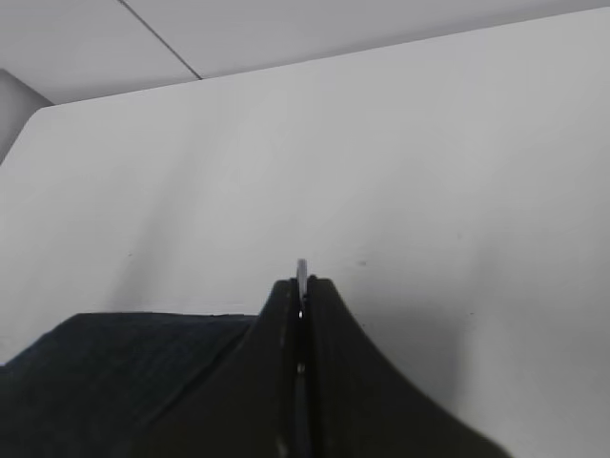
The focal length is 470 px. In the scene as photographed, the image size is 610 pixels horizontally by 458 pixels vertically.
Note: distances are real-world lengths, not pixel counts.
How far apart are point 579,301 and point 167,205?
1.151 ft

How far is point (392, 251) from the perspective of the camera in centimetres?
29.3

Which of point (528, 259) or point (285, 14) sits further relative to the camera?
point (285, 14)

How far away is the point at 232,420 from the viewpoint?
0.064 m

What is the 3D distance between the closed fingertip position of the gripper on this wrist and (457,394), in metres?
0.151

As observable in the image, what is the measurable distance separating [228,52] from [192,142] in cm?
9.7

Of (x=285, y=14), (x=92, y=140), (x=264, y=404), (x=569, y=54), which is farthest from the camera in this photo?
(x=92, y=140)

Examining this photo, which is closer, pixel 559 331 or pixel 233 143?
pixel 559 331

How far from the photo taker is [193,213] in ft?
1.387

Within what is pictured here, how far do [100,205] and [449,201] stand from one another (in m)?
0.388

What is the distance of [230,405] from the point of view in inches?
2.66

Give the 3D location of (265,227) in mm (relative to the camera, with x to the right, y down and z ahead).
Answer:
(-33, 12, 367)

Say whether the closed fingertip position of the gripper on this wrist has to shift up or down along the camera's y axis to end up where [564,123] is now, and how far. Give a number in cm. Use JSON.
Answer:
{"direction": "up", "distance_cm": 7.6}

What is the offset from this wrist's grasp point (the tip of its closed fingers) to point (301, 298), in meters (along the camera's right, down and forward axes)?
(0.000, -0.006, -0.017)

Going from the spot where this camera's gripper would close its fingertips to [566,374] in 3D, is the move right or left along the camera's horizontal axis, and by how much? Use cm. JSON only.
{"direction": "right", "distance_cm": 11.8}

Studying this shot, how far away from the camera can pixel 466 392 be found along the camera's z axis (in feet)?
0.761

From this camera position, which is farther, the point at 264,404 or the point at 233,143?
the point at 233,143

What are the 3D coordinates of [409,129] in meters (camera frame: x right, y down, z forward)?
(0.073, -0.059, 0.333)

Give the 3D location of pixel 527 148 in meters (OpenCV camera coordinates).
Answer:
(0.129, -0.037, 0.275)

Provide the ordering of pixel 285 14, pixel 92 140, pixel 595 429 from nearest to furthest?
pixel 595 429 < pixel 285 14 < pixel 92 140

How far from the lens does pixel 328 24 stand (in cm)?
40.1

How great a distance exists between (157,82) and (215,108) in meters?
0.116

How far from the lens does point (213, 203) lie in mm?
416

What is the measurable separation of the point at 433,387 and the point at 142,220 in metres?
0.325

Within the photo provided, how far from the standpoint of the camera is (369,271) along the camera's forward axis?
0.968 feet

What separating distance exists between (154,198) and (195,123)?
91 mm

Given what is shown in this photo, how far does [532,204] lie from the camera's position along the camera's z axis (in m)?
0.257
